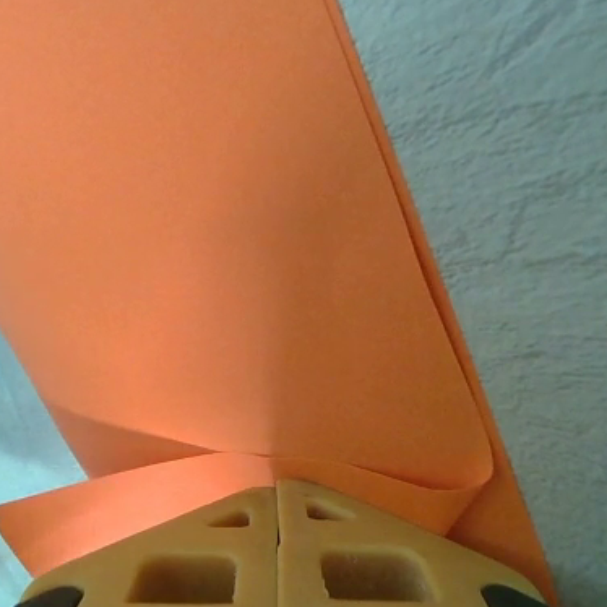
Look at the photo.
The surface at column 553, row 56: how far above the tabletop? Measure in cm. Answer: It's 0.0 centimetres up.
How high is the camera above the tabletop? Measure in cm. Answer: The camera is at 4.7 centimetres.
